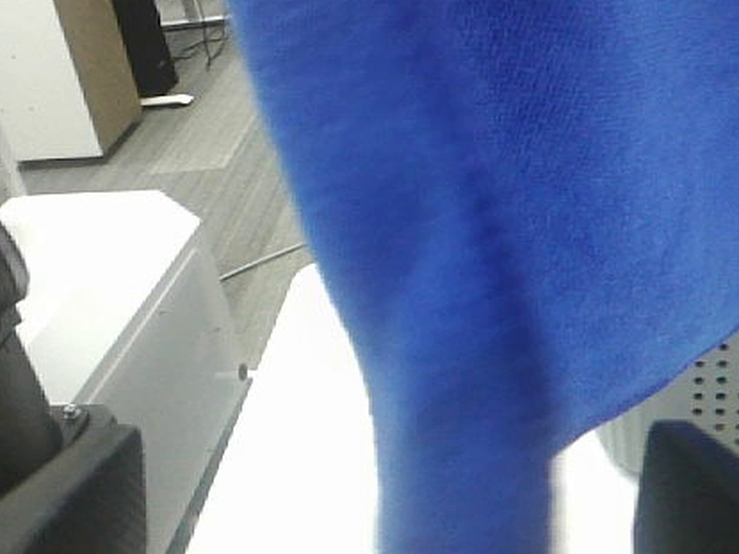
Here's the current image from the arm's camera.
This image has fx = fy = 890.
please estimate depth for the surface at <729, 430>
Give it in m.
0.440 meters
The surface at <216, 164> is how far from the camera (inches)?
91.3 inches
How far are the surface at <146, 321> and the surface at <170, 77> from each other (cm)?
176.4 centimeters
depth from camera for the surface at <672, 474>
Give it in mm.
107 millimeters
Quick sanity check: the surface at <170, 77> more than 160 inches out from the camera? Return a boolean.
false
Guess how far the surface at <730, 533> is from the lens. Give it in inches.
3.7 inches
